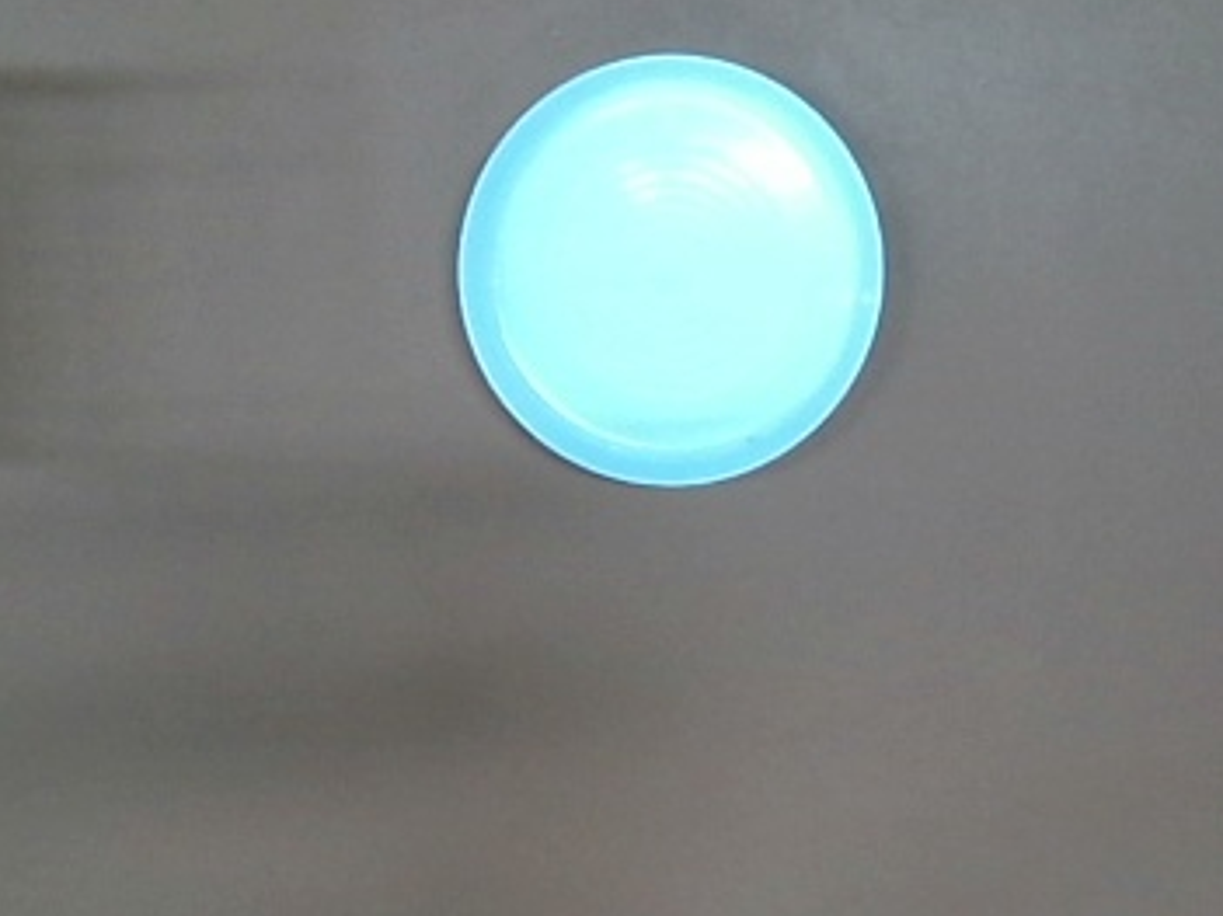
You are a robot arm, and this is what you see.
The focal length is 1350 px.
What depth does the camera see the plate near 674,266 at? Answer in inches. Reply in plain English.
The range from the camera to the plate near 674,266 is 23.5in.
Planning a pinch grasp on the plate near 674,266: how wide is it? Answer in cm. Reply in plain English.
Measured across, the plate near 674,266 comes to 18.4cm.
